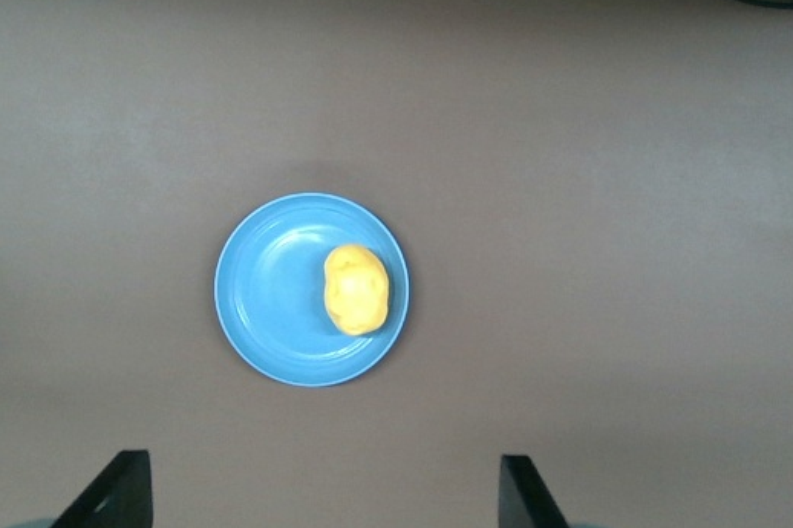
In terms of width, is the plate at (271, 294) larger than 8 centimeters? (Y/N)
Answer:
Y.
To sit in the horizontal centre of the image, should the plate at (271, 294) move right or left?
Answer:
Right.
